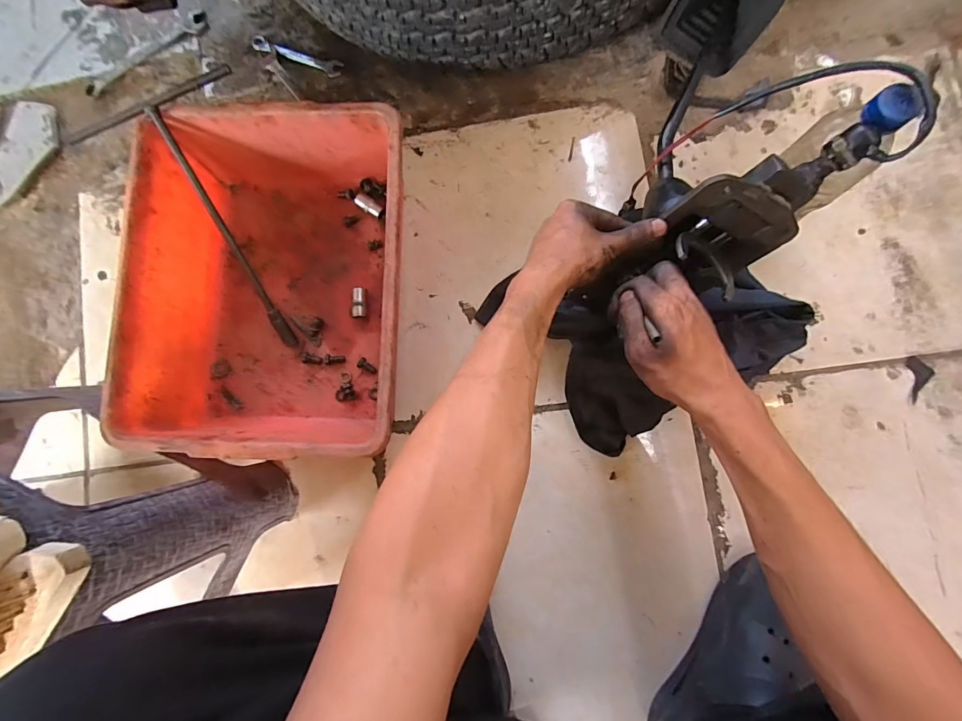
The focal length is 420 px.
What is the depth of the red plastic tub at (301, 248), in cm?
51.2
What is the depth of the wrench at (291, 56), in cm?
59.2
